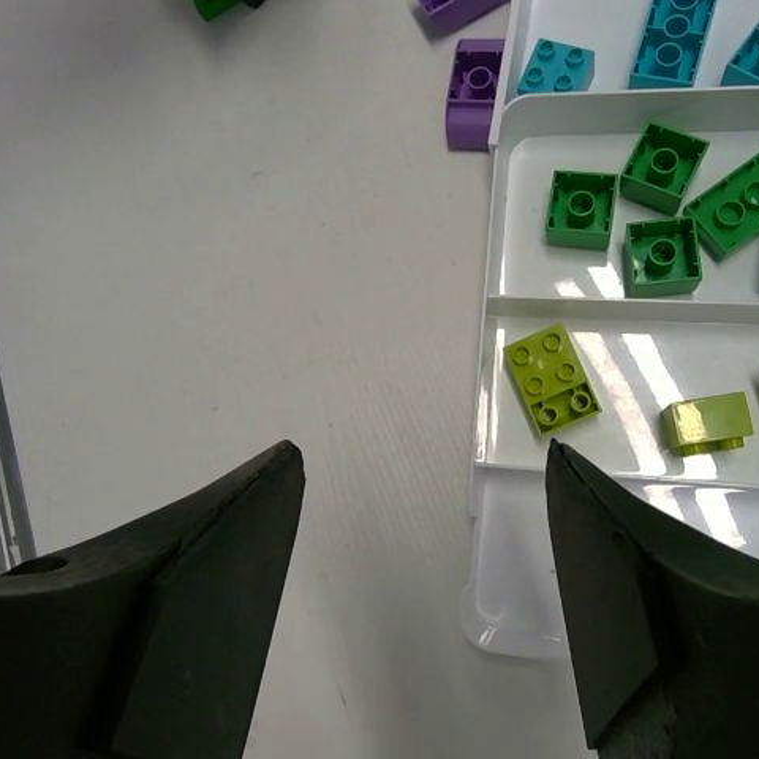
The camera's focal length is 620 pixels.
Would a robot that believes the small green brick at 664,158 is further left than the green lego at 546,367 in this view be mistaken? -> yes
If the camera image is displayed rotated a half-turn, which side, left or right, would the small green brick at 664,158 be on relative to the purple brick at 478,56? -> left
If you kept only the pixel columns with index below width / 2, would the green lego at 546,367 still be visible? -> no
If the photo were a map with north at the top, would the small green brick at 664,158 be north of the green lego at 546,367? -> yes
